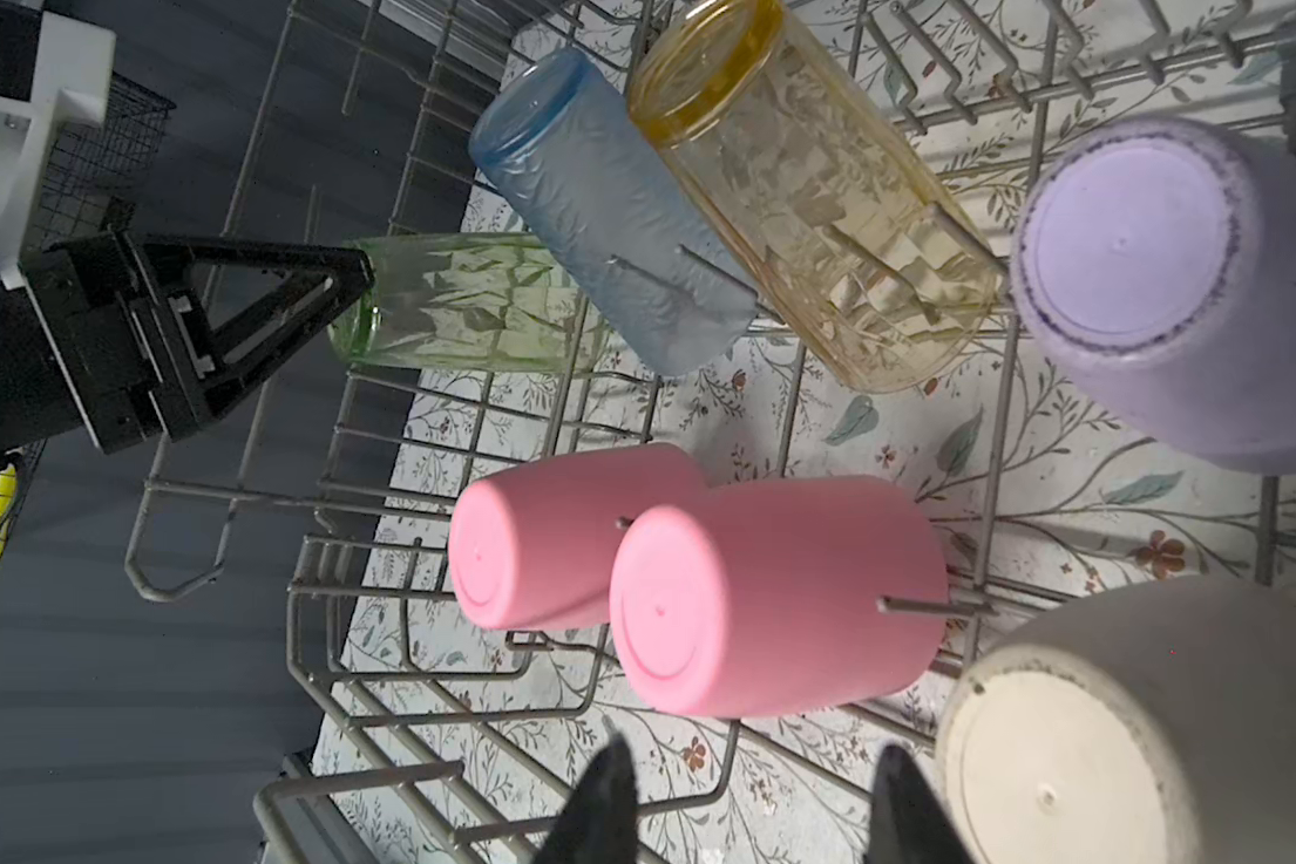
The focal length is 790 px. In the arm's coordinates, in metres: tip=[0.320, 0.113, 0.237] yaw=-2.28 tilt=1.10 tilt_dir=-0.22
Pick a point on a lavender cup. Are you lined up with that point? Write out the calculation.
Lavender cup: pixel (1225, 296)
Where the gripper would land if lowered straight down: (1050, 775)
Error right in the image ≈ 0.047 m
Error up in the image ≈ 0.079 m
Image right, in the arm's axes = (cos(yaw), sin(yaw)) = (cos(-2.28), sin(-2.28)) = (-0.651, -0.759)
Image up, in the arm's axes = (-sin(yaw), cos(yaw)) = (0.759, -0.651)
Move = error right * image right + error up * image up = 0.047 * (-0.651, -0.759) + 0.079 * (0.759, -0.651) = (0.029, -0.087) m
Goal = tip + move = (0.320, 0.113) + (0.029, -0.087) = (0.349, 0.026) m
Length of the move = sqrt(0.029^2 + (-0.087)^2) = 0.092 m
Lined up (within 0.02 m)? 0.092 >= 0.02, so no
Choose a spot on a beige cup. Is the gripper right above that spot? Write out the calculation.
Beige cup: pixel (1164, 774)
Where the gripper would land if lowered straight down: (1050, 775)
Error right in the image ≈ 0.020 m
Error up in the image ≈ 0.001 m
Image right, in the arm's axes = (cos(yaw), sin(yaw)) = (cos(-2.28), sin(-2.28)) = (-0.651, -0.759)
Image up, in the arm's axes = (-sin(yaw), cos(yaw)) = (0.759, -0.651)
Move = error right * image right + error up * image up = 0.020 * (-0.651, -0.759) + 0.001 * (0.759, -0.651) = (-0.012, -0.016) m
Goal = tip + move = (0.320, 0.113) + (-0.012, -0.016) = (0.308, 0.097) m
Length of the move = sqrt((-0.012)^2 + (-0.016)^2) = 0.02000 m
Lined up (within 0.02 m)? 0.02000 >= 0.02, so no
